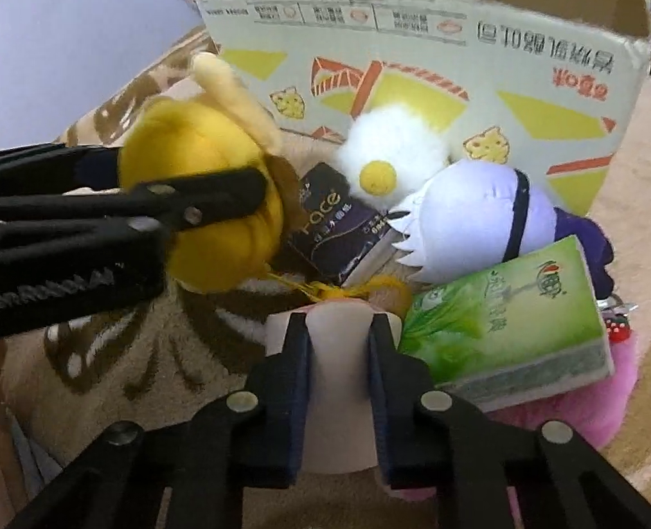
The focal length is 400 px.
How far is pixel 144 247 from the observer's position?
84 mm

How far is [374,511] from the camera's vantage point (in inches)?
5.99

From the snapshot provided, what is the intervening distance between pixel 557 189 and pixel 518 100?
0.06 meters

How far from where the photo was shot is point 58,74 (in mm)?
854

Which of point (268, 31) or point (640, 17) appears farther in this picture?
point (268, 31)

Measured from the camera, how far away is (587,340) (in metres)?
0.09

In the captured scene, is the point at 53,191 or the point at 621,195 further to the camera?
the point at 621,195

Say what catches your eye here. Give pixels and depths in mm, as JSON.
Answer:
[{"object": "pale pink soft toy", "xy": [340, 376], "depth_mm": 107}]

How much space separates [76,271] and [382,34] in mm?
154

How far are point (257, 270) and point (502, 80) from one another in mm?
131

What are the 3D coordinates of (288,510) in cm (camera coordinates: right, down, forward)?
(-1.8, 11.6, 16.1)

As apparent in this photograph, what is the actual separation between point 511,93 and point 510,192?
0.04 metres

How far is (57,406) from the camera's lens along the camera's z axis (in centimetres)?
21.7

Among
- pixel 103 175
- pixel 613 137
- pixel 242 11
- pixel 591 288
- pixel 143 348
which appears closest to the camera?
pixel 591 288

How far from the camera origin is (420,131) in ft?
0.59

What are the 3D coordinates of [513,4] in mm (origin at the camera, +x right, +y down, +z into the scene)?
(135, -182, 215)

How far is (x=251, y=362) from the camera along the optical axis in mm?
200

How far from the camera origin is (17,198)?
0.281 feet
